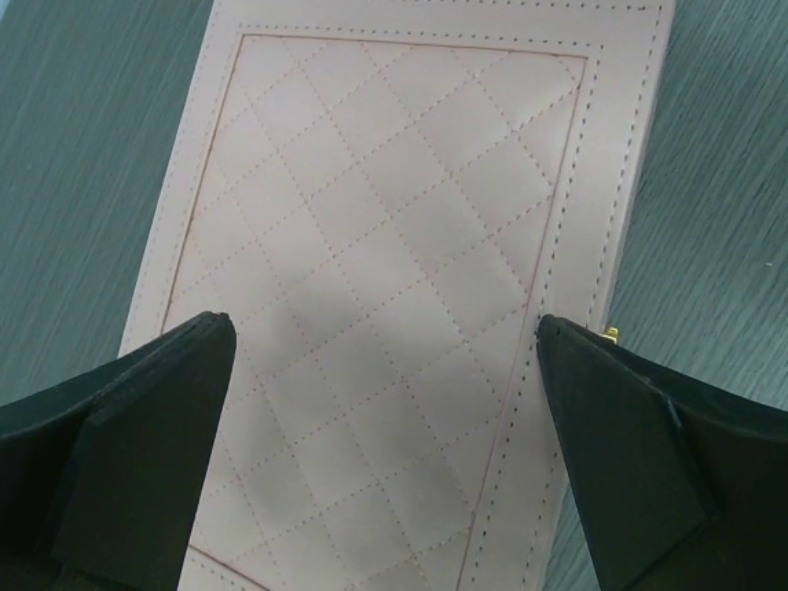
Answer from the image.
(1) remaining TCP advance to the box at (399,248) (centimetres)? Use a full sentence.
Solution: Along where the gripper points, the separation between its tips and the box at (399,248) is 3.0 cm.
